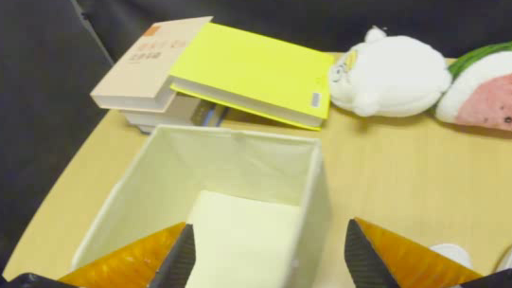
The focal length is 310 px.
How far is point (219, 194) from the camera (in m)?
0.43
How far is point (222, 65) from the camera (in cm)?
51.1
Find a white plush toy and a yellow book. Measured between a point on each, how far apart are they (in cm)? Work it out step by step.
White plush toy: at (389, 78), depth ≈ 41.3 cm
Yellow book: at (246, 70), depth ≈ 51.3 cm
Difference across the image ≈ 21.2 cm
Depth difference = 51.3 - 41.3 = 10.0 cm
Straight-line distance = √(difference across the image² + depth difference²) = √(21.2² + 10.0²) = 23.4 cm
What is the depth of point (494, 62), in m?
0.34
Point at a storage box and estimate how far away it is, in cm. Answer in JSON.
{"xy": [225, 179], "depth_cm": 39.7}
